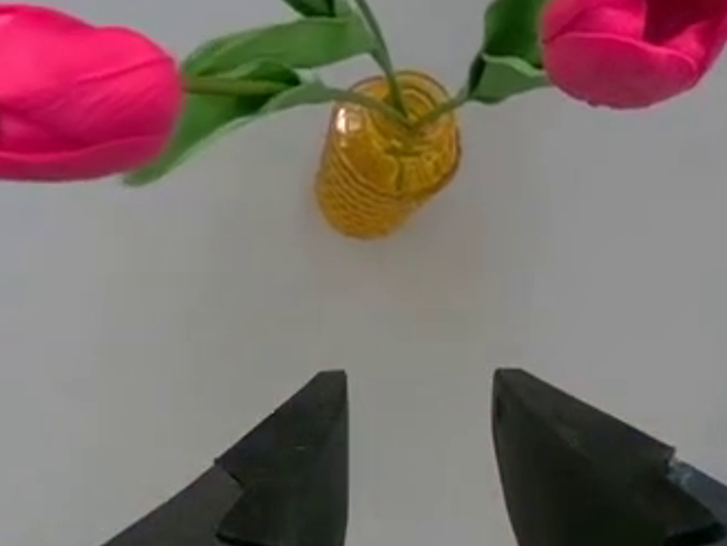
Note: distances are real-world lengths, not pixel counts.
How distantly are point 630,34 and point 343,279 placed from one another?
30.2 cm

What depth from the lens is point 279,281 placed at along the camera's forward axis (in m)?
0.412

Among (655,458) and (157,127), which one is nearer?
(655,458)

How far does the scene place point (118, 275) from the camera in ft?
1.272

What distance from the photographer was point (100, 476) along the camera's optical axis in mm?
353

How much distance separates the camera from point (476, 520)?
1.305 ft

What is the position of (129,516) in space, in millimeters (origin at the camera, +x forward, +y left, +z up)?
(350, 117, -121)

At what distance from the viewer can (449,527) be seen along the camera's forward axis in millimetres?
393

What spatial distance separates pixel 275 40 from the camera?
20.3 centimetres

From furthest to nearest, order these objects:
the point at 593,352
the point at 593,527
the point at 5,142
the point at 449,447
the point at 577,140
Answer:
1. the point at 577,140
2. the point at 593,352
3. the point at 449,447
4. the point at 5,142
5. the point at 593,527

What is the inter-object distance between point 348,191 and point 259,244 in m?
0.067

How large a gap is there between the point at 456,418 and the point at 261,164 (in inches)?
7.46

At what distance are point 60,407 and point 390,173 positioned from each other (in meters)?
0.205

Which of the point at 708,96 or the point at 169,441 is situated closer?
the point at 169,441

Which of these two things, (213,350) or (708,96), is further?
(708,96)

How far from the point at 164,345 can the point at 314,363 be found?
8.3cm

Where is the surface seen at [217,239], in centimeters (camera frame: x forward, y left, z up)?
(41.0, 8.4, 1.9)

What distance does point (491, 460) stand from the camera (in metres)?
0.412

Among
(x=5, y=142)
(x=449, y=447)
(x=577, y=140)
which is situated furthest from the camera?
(x=577, y=140)

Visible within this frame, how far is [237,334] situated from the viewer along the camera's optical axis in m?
0.395

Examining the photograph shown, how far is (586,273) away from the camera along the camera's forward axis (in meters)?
0.472

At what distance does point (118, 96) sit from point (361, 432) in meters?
0.306

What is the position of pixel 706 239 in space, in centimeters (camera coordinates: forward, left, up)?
(50.9, -24.2, 2.3)
